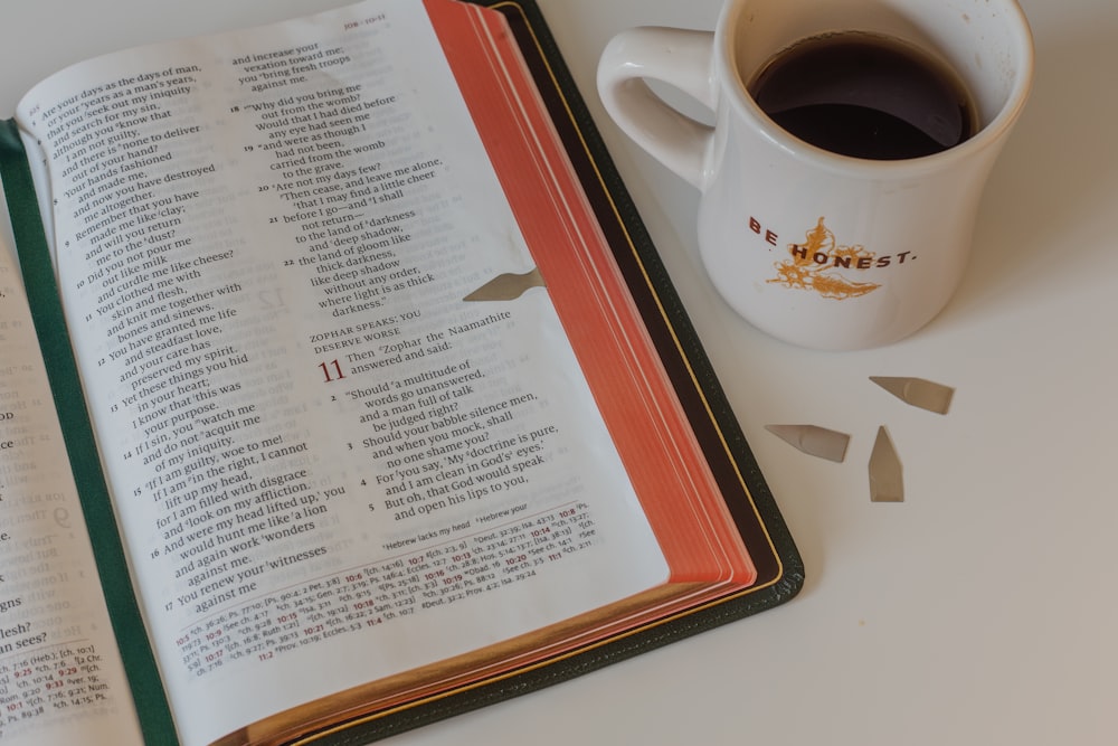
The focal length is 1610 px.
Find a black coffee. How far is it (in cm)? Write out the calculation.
Location: (864, 96)
Endpoints: (755, 78), (976, 119)
Apparent size = √((976 − 755)² + (119 − 78)²) = 225 px
True size ≈ 6.5 cm
Distance from the camera = focal length × true size ÷ apparent size = 1610 × 6.5 ÷ 225 = 46.5 cm
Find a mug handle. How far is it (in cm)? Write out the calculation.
Location: (650, 107)
Endpoints: (638, 28), (700, 189)
Apparent size = √((700 − 638)² + (189 − 28)²) = 173 px
True size ≈ 4.9 cm
Distance from the camera = focal length × true size ÷ apparent size = 1610 × 4.9 ÷ 173 = 45.6 cm
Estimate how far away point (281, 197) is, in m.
0.508
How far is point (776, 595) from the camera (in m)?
0.461
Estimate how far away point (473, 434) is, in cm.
47.7
